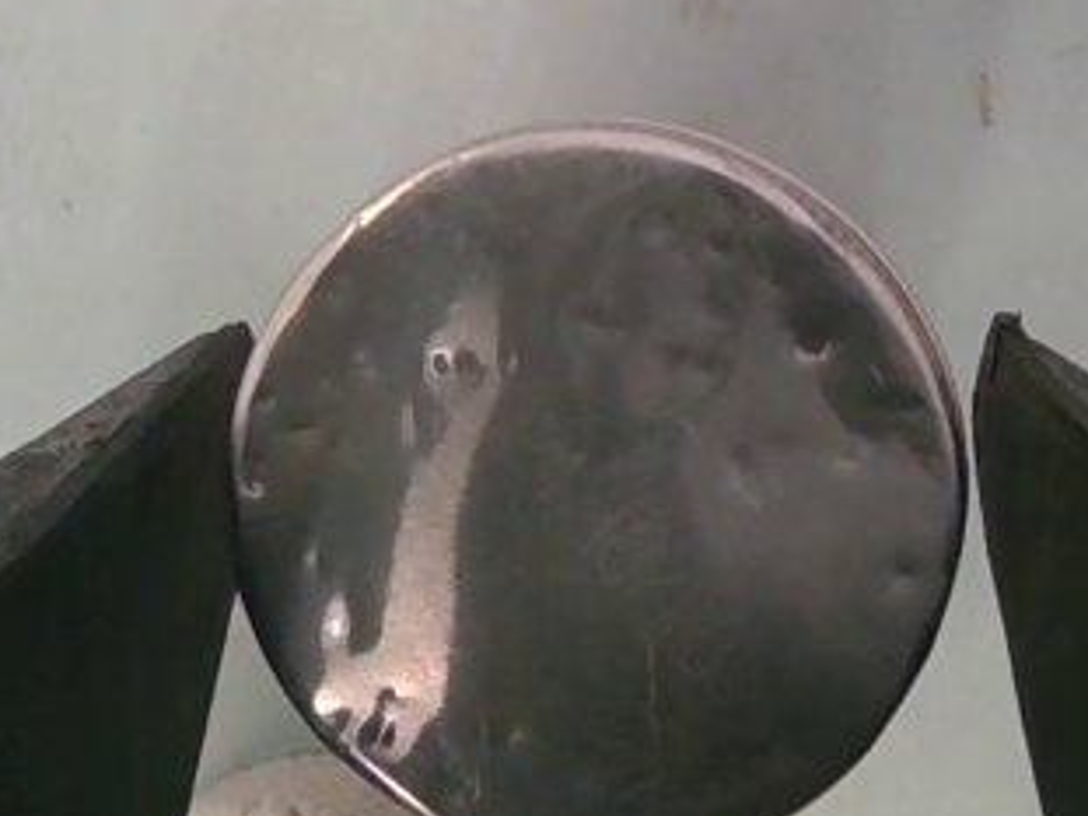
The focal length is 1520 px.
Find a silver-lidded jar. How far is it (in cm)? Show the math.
Location: (603, 485)
Opposite edges: (239, 524), (968, 463)
Size in the image = sqrt((968 - 239)^2 + (524 - 463)^2) = 732 px
Physical size ≈ 5.6 cm
Distance from the camera = focal length * physical size / size in the image = 1520 * 5.6 / 732 = 11.6 cm
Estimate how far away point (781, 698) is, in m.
0.111
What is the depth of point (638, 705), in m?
0.112
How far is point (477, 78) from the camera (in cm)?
26.7
